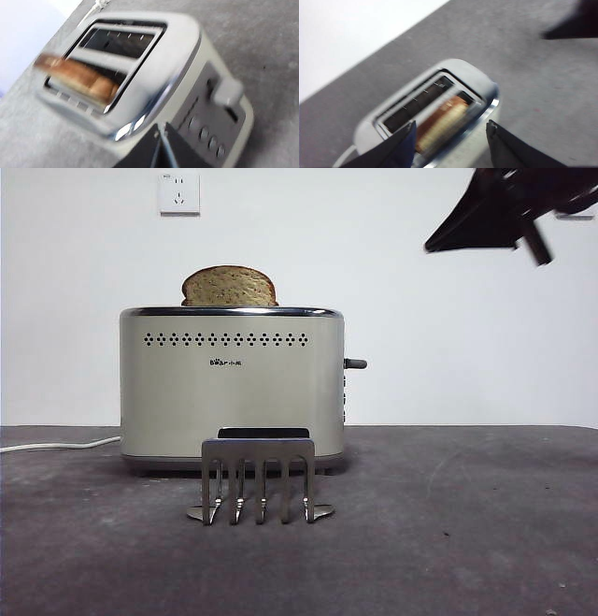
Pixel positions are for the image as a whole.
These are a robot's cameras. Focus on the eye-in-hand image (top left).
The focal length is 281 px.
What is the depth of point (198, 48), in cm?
26.2
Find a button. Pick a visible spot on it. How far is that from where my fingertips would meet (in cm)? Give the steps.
Where the fingertips would meet: at (164, 143), depth ≈ 12.3 cm
Button: at (230, 92), depth ≈ 25.7 cm
Forward = object depth - fingertip depth = 25.7 - 12.3 = 13.4 cm
Right of the fingertips ≈ 6.1 cm
Down from the fingertips ≈ -1.5 cm
Distance = √(forward² + right² + down²) = √(13.4² + 6.1² + (-1.5)²) = 14.8 cm
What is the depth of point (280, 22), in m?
0.455
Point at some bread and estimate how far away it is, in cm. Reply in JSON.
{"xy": [79, 80], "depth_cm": 28.5}
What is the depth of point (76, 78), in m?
0.283
